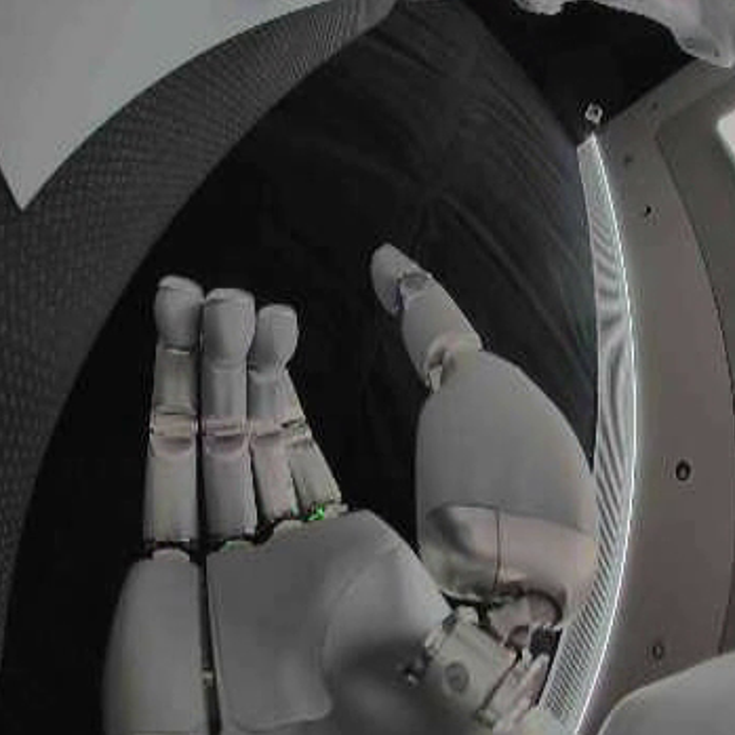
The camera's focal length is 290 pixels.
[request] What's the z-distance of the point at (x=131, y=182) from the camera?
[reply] 152 millimetres
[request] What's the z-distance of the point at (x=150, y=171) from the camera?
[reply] 169 millimetres
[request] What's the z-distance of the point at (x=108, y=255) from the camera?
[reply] 167 millimetres
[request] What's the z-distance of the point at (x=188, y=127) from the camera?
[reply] 183 millimetres
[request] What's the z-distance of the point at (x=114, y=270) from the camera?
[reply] 186 millimetres
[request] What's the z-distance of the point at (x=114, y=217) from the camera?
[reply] 154 millimetres
